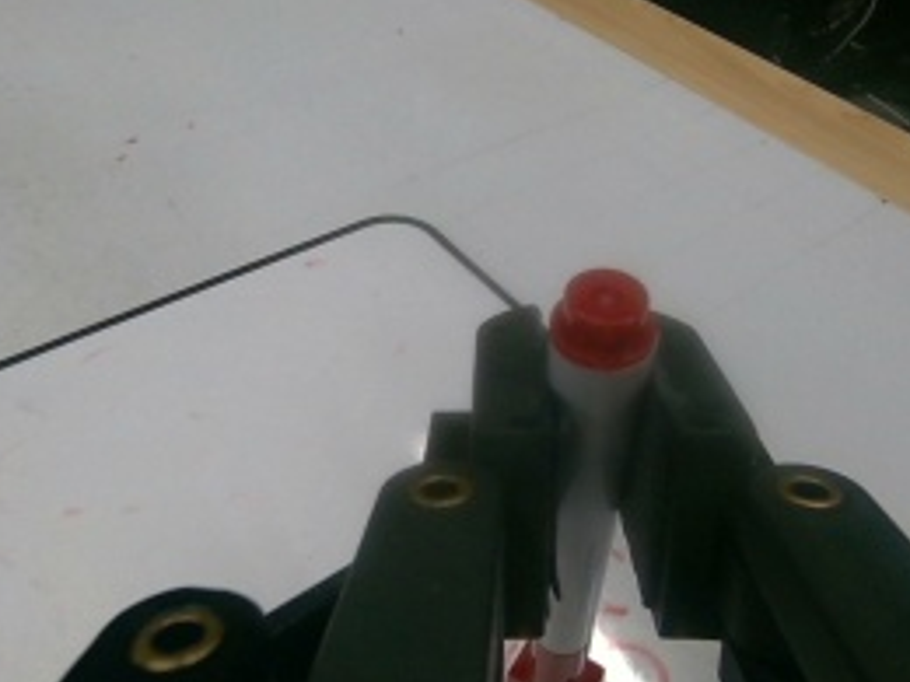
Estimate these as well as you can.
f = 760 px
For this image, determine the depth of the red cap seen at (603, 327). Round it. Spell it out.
Three inches

